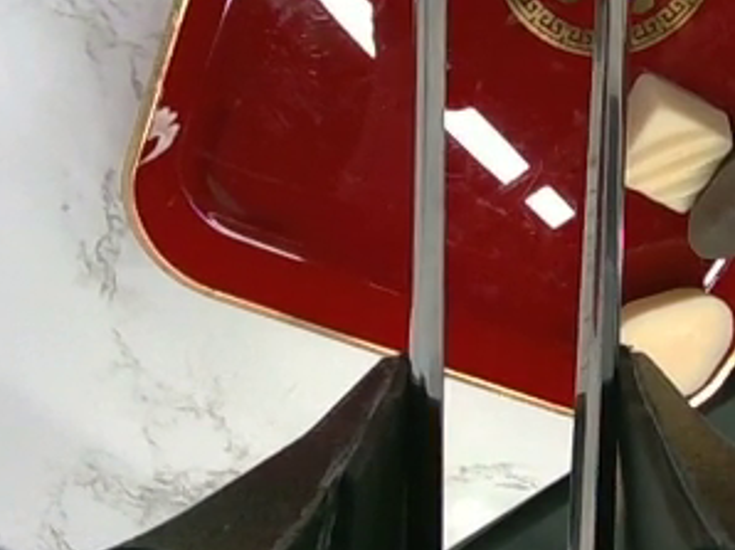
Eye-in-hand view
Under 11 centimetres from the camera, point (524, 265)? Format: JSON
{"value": false}
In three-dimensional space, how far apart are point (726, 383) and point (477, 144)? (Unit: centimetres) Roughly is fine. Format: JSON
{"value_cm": 11}
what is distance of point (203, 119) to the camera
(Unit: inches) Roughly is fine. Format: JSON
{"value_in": 10}
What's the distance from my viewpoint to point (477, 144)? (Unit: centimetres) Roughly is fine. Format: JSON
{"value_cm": 25}
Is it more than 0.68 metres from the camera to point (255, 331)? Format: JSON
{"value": false}
